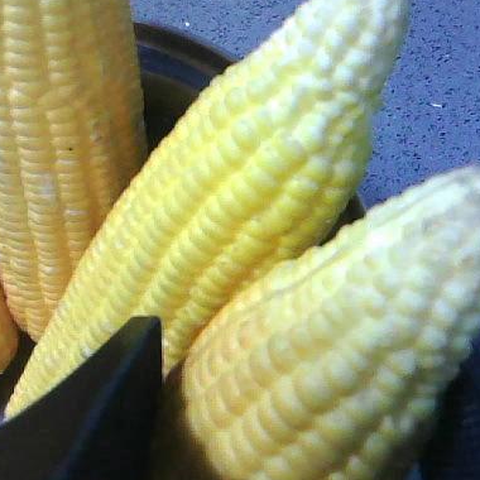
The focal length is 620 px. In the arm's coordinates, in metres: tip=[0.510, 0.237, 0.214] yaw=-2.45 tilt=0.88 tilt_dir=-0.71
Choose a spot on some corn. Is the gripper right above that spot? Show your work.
Corn: pixel (34, 3)
Where the gripper would land: (297, 365)
Gap right in the picture ≈ -0.051 m
Gap up in the picture ≈ 0.071 m
Picture right, in the arm's axes = (cos(yaw), sin(yaw)) = (cos(-2.45), sin(-2.45)) = (-0.770, -0.638)
Picture up, in the arm's axes = (-sin(yaw), cos(yaw)) = (0.638, -0.770)
Move = gap right * picture right + gap up * picture up = -0.051 * (-0.770, -0.638) + 0.071 * (0.638, -0.770) = (0.085, -0.022) m
New position = tip + move = (0.510, 0.237) + (0.085, -0.022) = (0.595, 0.215) m
Length of the move = sqrt(0.085^2 + (-0.022)^2) = 0.088 m
Lined up (within 0.02 m)? 0.088 >= 0.02, so no
